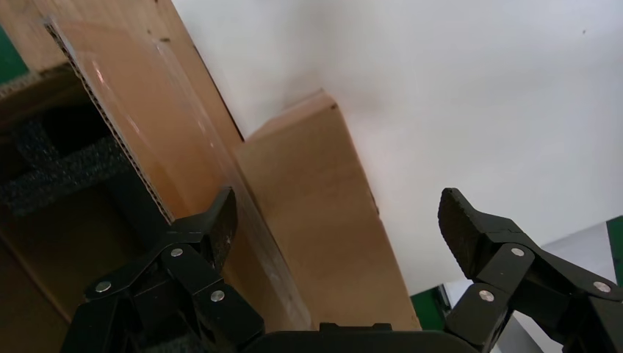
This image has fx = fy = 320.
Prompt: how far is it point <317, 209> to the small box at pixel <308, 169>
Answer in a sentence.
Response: It comes to 0.021 m.

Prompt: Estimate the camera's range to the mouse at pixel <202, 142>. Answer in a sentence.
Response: This photo doesn't show any mouse.

